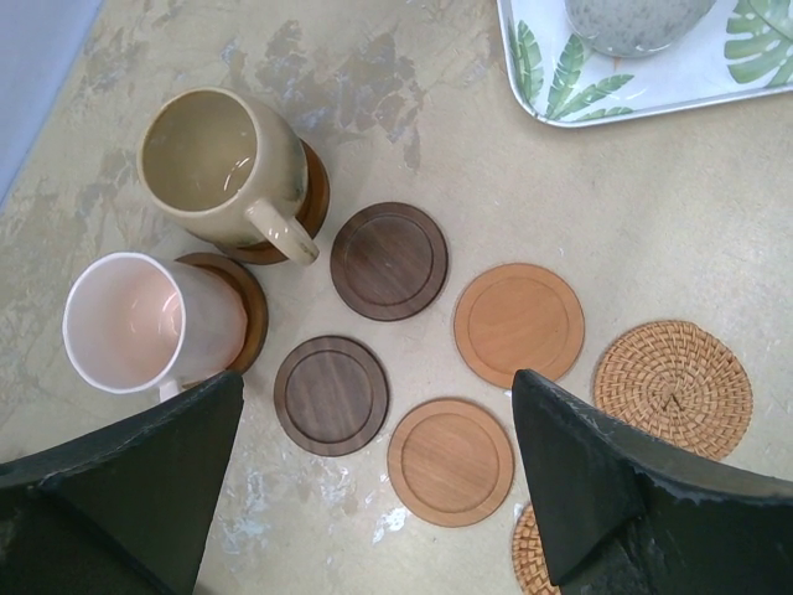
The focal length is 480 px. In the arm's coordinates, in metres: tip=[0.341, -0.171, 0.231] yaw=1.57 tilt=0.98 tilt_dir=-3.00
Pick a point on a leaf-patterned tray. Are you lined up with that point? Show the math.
Leaf-patterned tray: at (734, 56)
Spot straight below the gripper: (450, 371)
Gap right in the image ≈ 0.202 m
Gap up in the image ≈ 0.215 m
Image right, in the arm's axes = (cos(yaw), sin(yaw)) = (cos(1.57), sin(1.57)) = (0.001, 1.000)
Image up, in the arm's axes = (-sin(yaw), cos(yaw)) = (-1.000, 0.001)
Move = gap right × image right + gap up × image up = 0.202 × (0.001, 1.000) + 0.215 × (-1.000, 0.001) = (-0.215, 0.202) m
New position = tip + move = (0.341, -0.171) + (-0.215, 0.202) = (0.126, 0.031) m
Length of the move = √((-0.215)² + 0.202²) = 0.295 m
Lined up (within 0.02 m)? 0.295 ≥ 0.02, so no
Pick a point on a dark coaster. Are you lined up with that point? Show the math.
Dark coaster: at (389, 257)
Spot straight below the gripper: (450, 371)
Gap right in the image ≈ -0.043 m
Gap up in the image ≈ 0.085 m
Image right, in the arm's axes = (cos(yaw), sin(yaw)) = (cos(1.57), sin(1.57)) = (0.001, 1.000)
Image up, in the arm's axes = (-sin(yaw), cos(yaw)) = (-1.000, 0.001)
Move = gap right × image right + gap up × image up = -0.043 × (0.001, 1.000) + 0.085 × (-1.000, 0.001) = (-0.085, -0.043) m
New position = tip + move = (0.341, -0.171) + (-0.085, -0.043) = (0.256, -0.214) m
Length of the move = √((-0.085)² + (-0.043)²) = 0.095 m
Lined up (within 0.02 m)? 0.095 ≥ 0.02, so no
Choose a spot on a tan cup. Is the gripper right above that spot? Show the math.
Tan cup: at (221, 160)
Spot straight below the gripper: (450, 371)
Gap right in the image ≈ -0.159 m
Gap up in the image ≈ 0.153 m
Image right, in the arm's axes = (cos(yaw), sin(yaw)) = (cos(1.57), sin(1.57)) = (0.001, 1.000)
Image up, in the arm's axes = (-sin(yaw), cos(yaw)) = (-1.000, 0.001)
Move = gap right × image right + gap up × image up = -0.159 × (0.001, 1.000) + 0.153 × (-1.000, 0.001) = (-0.153, -0.159) m
New position = tip + move = (0.341, -0.171) + (-0.153, -0.159) = (0.188, -0.330) m
Length of the move = √((-0.153)² + (-0.159)²) = 0.221 m
Lined up (within 0.02 m)? 0.221 ≥ 0.02, so no
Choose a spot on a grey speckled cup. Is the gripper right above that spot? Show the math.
Grey speckled cup: at (621, 27)
Spot straight below the gripper: (450, 371)
Gap right in the image ≈ 0.118 m
Gap up in the image ≈ 0.214 m
Image right, in the arm's axes = (cos(yaw), sin(yaw)) = (cos(1.57), sin(1.57)) = (0.001, 1.000)
Image up, in the arm's axes = (-sin(yaw), cos(yaw)) = (-1.000, 0.001)
Move = gap right × image right + gap up × image up = 0.118 × (0.001, 1.000) + 0.214 × (-1.000, 0.001) = (-0.214, 0.118) m
New position = tip + move = (0.341, -0.171) + (-0.214, 0.118) = (0.127, -0.053) m
Length of the move = √((-0.214)² + 0.118²) = 0.244 m
Lined up (within 0.02 m)? 0.244 ≥ 0.02, so no
